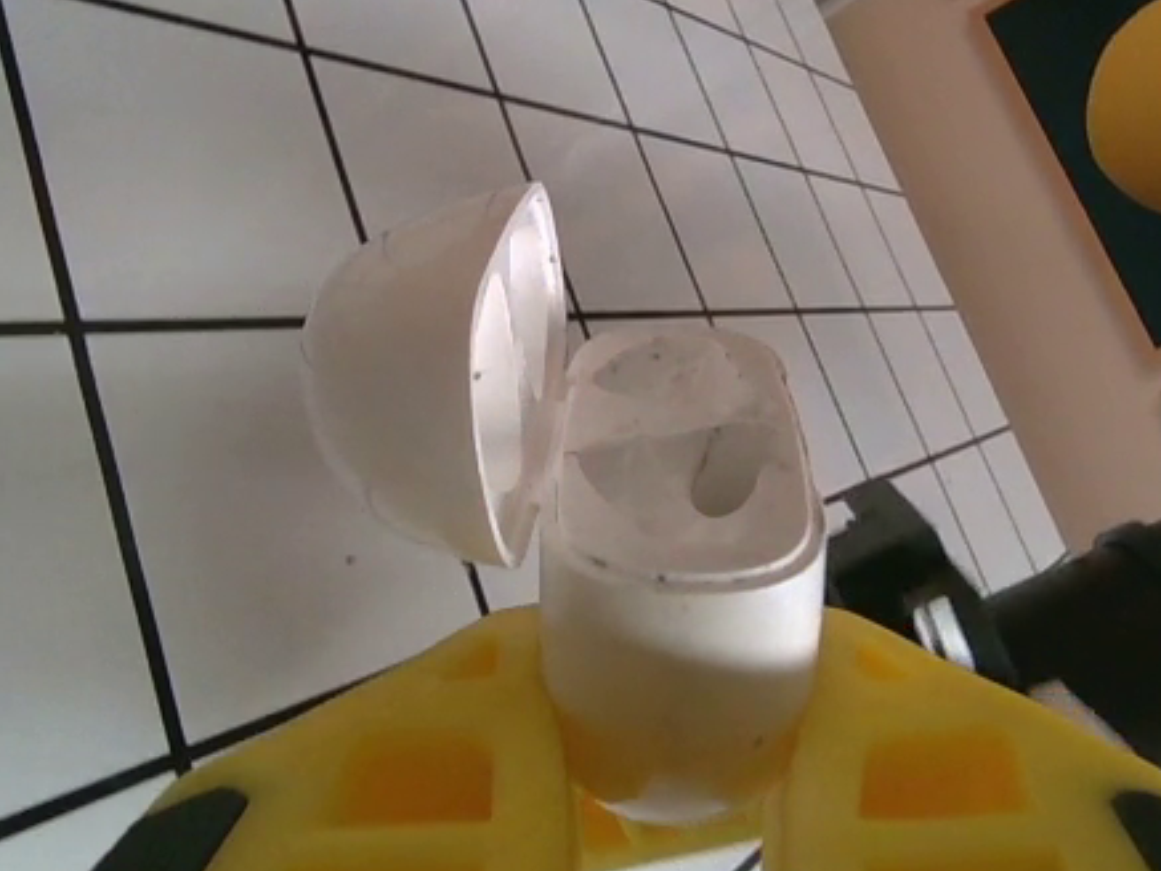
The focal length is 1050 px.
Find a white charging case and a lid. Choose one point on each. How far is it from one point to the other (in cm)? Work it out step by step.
White charging case: pixel (678, 582), depth: about 6.7 cm
Lid: pixel (423, 370), depth: about 6.8 cm
Offset across the image: about 2.1 cm
Depth offset = 6.8 - 6.7 = 0.1 cm
Distance = sqrt(offset across the image^2 + depth offset^2) = sqrt(2.1^2 + 0.1^2) = 2.1 cm
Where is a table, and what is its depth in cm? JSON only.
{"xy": [118, 131], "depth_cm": 27.9}
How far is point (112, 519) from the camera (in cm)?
23.3
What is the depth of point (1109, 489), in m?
0.824
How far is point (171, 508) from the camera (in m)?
0.245
